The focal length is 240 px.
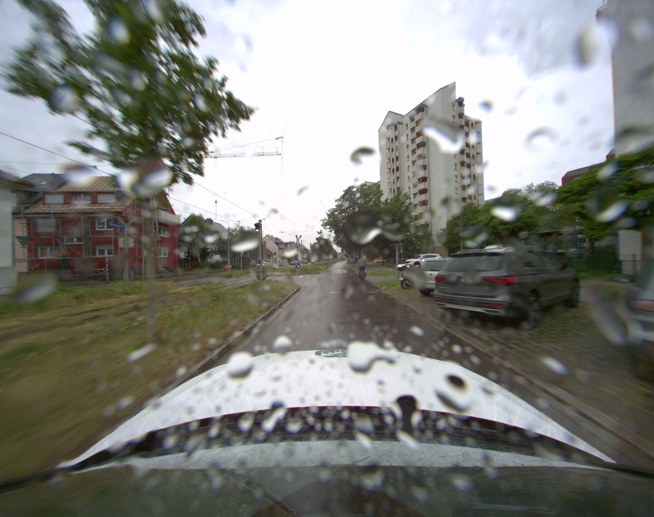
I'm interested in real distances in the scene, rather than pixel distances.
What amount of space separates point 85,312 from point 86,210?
22274mm

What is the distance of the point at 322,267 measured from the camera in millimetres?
34546

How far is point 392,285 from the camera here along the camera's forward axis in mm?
13526

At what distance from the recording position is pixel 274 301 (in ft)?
27.5

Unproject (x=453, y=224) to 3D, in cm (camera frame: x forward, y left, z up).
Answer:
(5081, -2524, 670)

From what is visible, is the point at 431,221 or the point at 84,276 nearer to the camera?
the point at 84,276

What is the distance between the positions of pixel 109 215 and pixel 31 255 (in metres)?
9.14

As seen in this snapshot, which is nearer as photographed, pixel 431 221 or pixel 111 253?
pixel 111 253

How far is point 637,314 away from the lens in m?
2.63

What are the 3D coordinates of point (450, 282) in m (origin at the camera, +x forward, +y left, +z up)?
(5.42, -2.62, -0.56)

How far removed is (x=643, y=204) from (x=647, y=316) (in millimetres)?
9855

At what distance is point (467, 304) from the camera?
5125 mm

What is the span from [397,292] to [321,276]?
11794mm

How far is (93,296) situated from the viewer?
11.1 m

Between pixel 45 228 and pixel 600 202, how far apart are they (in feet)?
140

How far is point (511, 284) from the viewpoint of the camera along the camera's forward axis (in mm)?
4682

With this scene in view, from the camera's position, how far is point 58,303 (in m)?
10.0

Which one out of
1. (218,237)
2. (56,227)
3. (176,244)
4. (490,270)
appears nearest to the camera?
(490,270)

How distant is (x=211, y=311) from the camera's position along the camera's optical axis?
6.61m

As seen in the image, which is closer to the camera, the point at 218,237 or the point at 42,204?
the point at 42,204

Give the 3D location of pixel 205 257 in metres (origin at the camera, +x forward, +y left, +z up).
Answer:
(40.44, 20.84, -0.03)

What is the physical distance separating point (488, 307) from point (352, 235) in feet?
130

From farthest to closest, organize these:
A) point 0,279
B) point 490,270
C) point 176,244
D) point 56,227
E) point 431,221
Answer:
point 431,221
point 176,244
point 56,227
point 0,279
point 490,270
